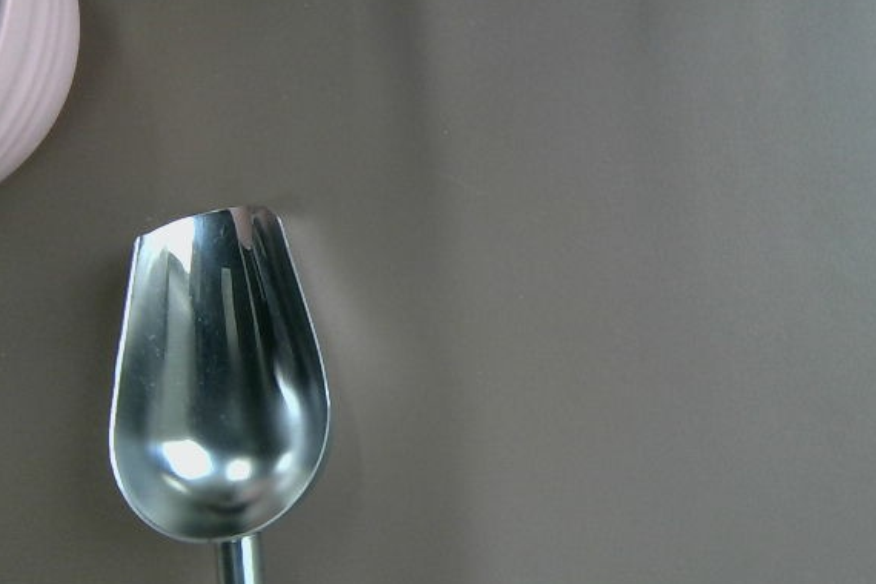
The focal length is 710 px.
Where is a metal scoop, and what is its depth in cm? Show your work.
Location: (220, 392)
Edge pixels: (111, 414), (327, 431)
Size in pixels = √((327 − 111)² + (431 − 414)²) = 217 px
Real size ≈ 9.6 cm
Distance from the camera = focal length × real size ÷ size in pixels = 710 × 9.6 ÷ 217 = 31.4 cm
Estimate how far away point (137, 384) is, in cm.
31.2
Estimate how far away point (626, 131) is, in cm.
33.3
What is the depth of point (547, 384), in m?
0.33
